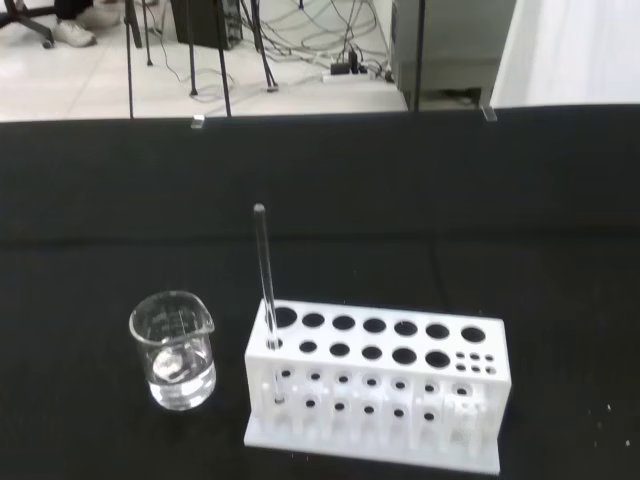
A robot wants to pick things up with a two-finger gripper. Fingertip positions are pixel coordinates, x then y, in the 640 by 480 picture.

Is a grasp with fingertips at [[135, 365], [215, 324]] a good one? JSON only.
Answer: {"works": true}

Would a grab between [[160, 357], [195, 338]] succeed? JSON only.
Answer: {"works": false, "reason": "too_narrow"}

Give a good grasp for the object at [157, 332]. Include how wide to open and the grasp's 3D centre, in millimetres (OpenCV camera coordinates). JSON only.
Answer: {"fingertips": [[124, 351], [221, 323]], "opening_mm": 90, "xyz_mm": [-140, 91, 576]}

